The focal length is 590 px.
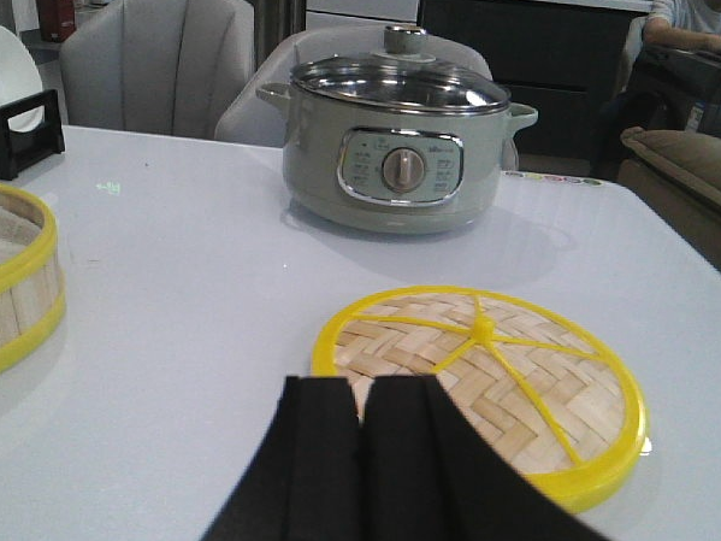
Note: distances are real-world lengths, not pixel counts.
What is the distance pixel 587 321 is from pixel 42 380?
1.373ft

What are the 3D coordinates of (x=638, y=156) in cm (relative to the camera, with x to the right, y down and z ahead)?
(75.1, -30.9, 161.6)

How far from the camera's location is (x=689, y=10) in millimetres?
2275

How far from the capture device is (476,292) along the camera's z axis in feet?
1.62

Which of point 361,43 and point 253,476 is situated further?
point 361,43

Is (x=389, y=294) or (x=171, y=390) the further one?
(x=389, y=294)

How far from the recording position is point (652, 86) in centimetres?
208.7

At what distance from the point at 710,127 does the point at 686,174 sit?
1.396ft

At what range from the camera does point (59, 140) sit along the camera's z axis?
2.473 ft

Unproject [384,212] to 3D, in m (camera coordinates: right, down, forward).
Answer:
(0.024, -0.057, 0.578)

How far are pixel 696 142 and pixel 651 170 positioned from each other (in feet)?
0.42

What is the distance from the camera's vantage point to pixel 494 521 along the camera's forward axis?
2.75 inches

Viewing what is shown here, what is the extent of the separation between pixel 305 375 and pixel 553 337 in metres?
0.18

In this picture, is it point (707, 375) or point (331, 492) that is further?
point (707, 375)

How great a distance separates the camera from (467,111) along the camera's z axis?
557 millimetres

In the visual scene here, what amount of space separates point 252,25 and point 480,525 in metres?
1.50

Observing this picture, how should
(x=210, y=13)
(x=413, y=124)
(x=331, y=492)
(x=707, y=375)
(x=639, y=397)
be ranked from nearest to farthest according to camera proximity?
(x=331, y=492) < (x=639, y=397) < (x=707, y=375) < (x=413, y=124) < (x=210, y=13)

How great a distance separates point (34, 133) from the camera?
713 mm

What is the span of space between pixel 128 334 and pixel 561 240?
46.4 centimetres

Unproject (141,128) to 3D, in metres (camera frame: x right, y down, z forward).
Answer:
(-0.567, -0.368, 1.530)

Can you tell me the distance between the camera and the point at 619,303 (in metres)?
0.55

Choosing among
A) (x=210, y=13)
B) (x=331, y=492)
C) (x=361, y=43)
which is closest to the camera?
(x=331, y=492)

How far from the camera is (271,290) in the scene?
0.51 meters
